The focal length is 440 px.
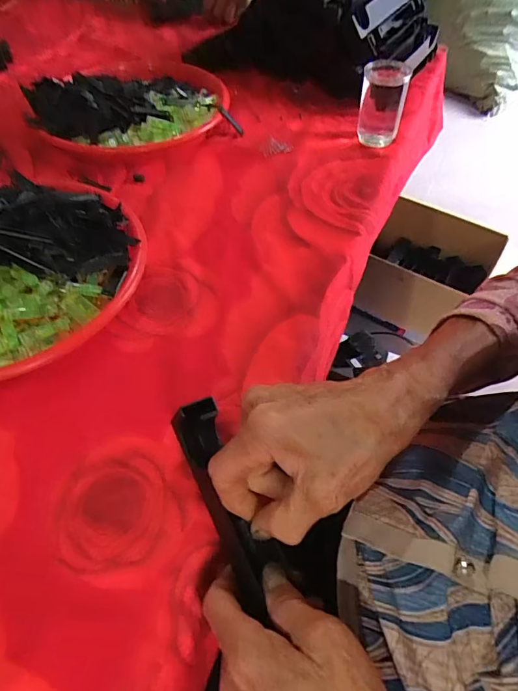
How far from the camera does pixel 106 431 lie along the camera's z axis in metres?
0.326

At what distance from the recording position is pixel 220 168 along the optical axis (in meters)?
0.524

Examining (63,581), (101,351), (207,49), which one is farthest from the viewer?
(207,49)

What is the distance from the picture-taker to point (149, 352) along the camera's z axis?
36.9 cm

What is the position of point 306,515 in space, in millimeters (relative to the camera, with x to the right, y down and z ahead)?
(25, 89, 231)

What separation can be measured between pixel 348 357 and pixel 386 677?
1.959 ft

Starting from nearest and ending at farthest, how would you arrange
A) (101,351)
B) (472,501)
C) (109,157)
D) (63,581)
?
1. (472,501)
2. (63,581)
3. (101,351)
4. (109,157)

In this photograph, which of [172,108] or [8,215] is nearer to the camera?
[8,215]

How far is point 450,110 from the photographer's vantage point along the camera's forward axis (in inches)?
69.61

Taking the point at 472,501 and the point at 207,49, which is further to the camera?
the point at 207,49

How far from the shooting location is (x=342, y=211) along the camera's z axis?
0.476 meters

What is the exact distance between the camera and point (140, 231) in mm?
419

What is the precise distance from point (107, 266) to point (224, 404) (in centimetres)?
16.6

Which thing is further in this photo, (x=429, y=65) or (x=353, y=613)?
(x=429, y=65)

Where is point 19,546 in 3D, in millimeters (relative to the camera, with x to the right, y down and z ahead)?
(-152, 128, 283)

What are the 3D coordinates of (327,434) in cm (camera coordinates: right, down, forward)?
(3.5, 4.6, 22.8)

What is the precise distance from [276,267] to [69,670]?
1.093 ft

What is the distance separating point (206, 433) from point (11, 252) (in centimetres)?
22.5

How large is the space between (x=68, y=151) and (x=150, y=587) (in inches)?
18.56

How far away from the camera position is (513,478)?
23.5 cm

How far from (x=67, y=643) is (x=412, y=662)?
19.0cm

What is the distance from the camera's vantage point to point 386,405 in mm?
238

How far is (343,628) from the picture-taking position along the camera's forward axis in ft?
0.713
